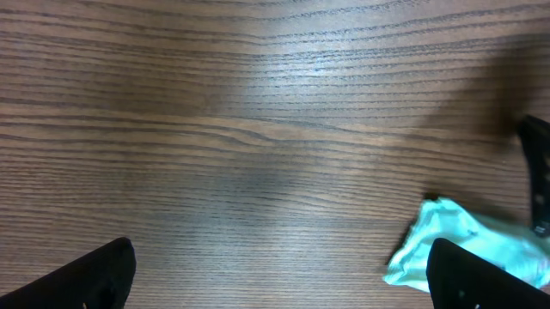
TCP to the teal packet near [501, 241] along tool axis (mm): 111
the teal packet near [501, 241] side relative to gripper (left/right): right
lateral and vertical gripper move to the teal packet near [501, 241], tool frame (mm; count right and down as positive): 195, 100
